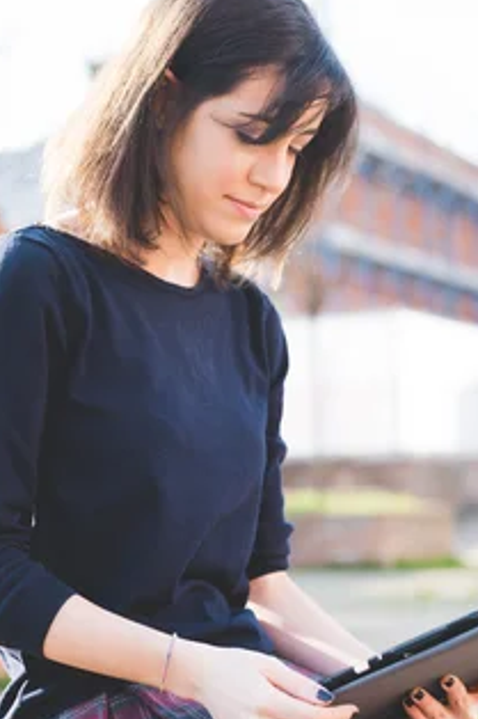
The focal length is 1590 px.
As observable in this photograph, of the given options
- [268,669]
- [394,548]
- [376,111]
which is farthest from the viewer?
[376,111]

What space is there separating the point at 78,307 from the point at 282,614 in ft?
2.24

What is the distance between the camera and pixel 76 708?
2.30m

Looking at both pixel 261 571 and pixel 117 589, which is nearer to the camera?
pixel 117 589

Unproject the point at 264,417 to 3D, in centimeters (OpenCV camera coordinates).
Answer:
(4, 10, 262)

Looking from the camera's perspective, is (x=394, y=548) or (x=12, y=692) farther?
(x=394, y=548)

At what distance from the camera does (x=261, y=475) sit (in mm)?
2573

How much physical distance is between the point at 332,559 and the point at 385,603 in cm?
556

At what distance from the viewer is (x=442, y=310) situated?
85.6 feet

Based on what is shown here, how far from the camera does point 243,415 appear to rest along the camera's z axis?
251 cm

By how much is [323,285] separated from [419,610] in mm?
9901

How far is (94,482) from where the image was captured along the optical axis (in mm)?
2318

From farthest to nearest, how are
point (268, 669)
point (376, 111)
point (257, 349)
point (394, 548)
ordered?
point (376, 111) > point (394, 548) > point (257, 349) > point (268, 669)

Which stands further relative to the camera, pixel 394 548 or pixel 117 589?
pixel 394 548

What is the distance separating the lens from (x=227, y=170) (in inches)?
93.9

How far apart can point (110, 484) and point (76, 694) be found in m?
0.32

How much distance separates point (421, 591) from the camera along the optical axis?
14081 mm

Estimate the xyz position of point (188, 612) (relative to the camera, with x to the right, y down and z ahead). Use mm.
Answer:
(-75, 378, 2363)

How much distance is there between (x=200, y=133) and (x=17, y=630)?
30.6 inches

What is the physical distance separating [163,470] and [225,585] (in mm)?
267

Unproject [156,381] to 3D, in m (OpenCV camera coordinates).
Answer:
(-0.12, 0.03, 2.38)

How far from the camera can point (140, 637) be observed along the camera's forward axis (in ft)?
7.09

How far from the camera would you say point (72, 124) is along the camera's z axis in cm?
254
